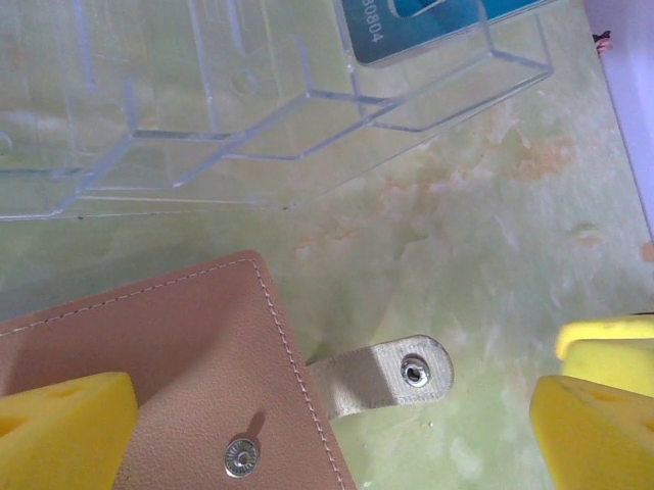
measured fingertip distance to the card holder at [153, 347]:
4.6 cm.
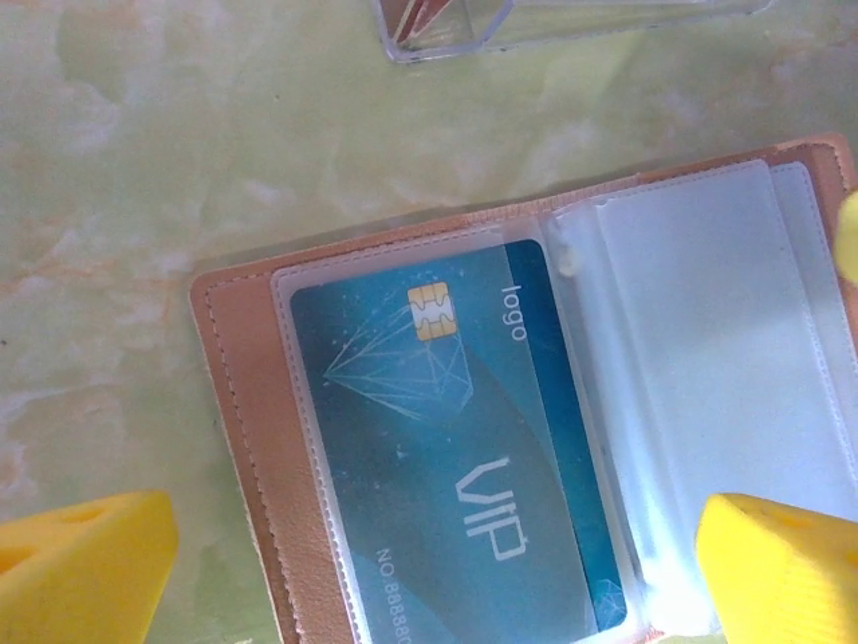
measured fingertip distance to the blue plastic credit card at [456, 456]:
1.4 cm.
